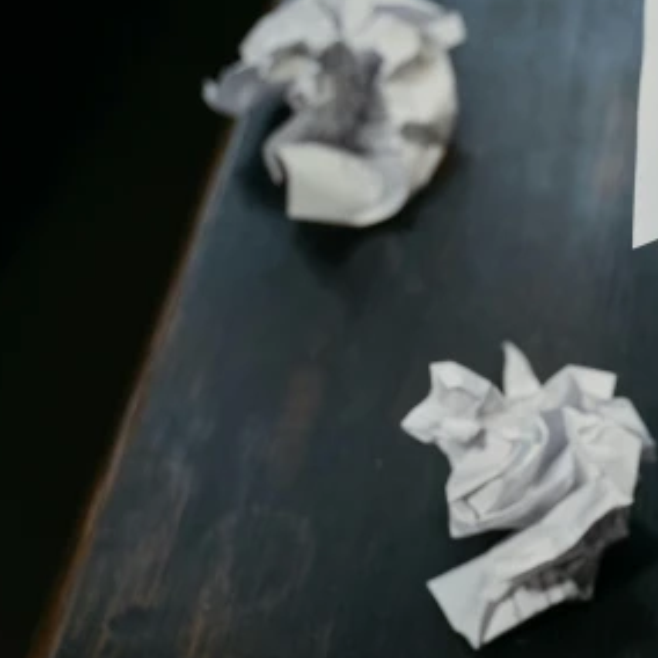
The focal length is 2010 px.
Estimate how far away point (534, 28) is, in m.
0.98
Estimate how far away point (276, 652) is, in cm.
77.6
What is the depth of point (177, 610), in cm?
78.9
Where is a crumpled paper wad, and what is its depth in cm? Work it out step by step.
Pixel: (529, 485)
Endpoints: (508, 629), (566, 367)
Apparent size = sqrt((566 - 508)^2 + (629 - 367)^2) = 268 px
Actual size ≈ 10.5 cm
Distance from the camera = focal length * actual size / apparent size = 2010 * 10.5 / 268 = 78.8 cm
